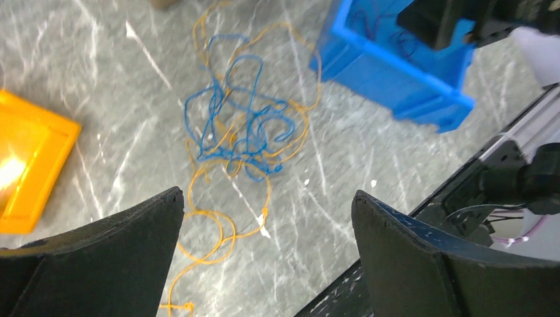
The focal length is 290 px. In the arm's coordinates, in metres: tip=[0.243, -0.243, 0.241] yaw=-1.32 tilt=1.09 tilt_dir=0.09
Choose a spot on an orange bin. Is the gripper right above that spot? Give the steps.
Orange bin: pixel (28, 132)
Spot straight below the gripper: (223, 203)
Error right in the picture: about -0.217 m
Error up in the picture: about 0.072 m
Picture right, in the arm's axes = (cos(yaw), sin(yaw)) = (cos(-1.32), sin(-1.32)) = (0.248, -0.969)
Picture up, in the arm's axes = (-sin(yaw), cos(yaw)) = (0.969, 0.248)
Move = error right * picture right + error up * picture up = -0.217 * (0.248, -0.969) + 0.072 * (0.969, 0.248) = (0.016, 0.228) m
New position = tip + move = (0.243, -0.243) + (0.016, 0.228) = (0.259, -0.015) m
Distance to move = sqrt(0.016^2 + 0.228^2) = 0.229 m
Lined up (within 0.02 m)? 0.229 >= 0.02, so no
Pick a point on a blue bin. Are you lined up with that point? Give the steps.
Blue bin: pixel (407, 76)
Spot straight below the gripper: (223, 203)
Error right in the picture: about 0.197 m
Error up in the picture: about 0.151 m
Picture right, in the arm's axes = (cos(yaw), sin(yaw)) = (cos(-1.32), sin(-1.32)) = (0.248, -0.969)
Picture up, in the arm's axes = (-sin(yaw), cos(yaw)) = (0.969, 0.248)
Move = error right * picture right + error up * picture up = 0.197 * (0.248, -0.969) + 0.151 * (0.969, 0.248) = (0.195, -0.153) m
New position = tip + move = (0.243, -0.243) + (0.195, -0.153) = (0.438, -0.396) m
Distance to move = sqrt(0.195^2 + (-0.153)^2) = 0.248 m
Lined up (within 0.02 m)? 0.248 >= 0.02, so no
